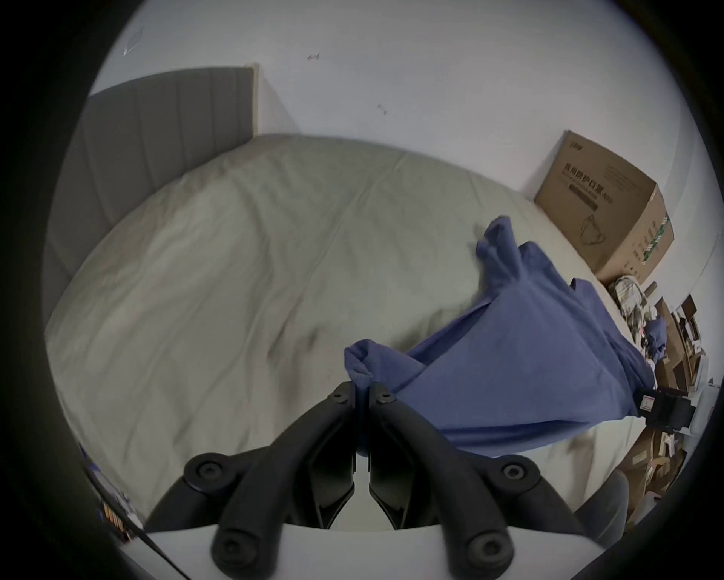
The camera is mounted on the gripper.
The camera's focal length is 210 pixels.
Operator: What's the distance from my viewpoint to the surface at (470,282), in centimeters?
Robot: 29.3 cm
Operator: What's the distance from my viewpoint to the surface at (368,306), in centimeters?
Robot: 23.4 cm
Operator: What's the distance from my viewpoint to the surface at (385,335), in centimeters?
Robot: 21.4 cm
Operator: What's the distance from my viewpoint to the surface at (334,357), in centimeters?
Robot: 19.0 cm
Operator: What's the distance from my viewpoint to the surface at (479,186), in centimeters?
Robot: 67.1 cm
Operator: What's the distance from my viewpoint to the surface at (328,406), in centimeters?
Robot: 7.8 cm
